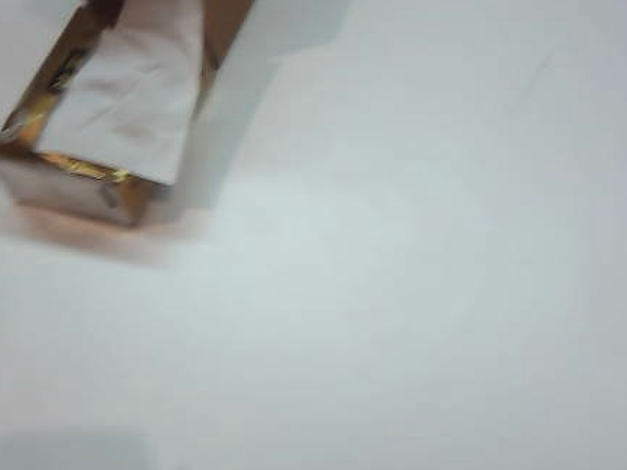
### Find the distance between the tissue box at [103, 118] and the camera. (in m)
0.399 meters

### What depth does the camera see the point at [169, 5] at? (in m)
0.423 meters

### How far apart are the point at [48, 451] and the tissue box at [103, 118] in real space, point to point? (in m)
0.197 meters

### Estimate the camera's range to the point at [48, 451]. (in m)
0.354 meters

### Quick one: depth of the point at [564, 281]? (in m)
0.366 meters

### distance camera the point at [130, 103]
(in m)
0.404 meters

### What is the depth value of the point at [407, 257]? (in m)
0.386 meters

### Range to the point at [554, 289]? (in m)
0.364 meters

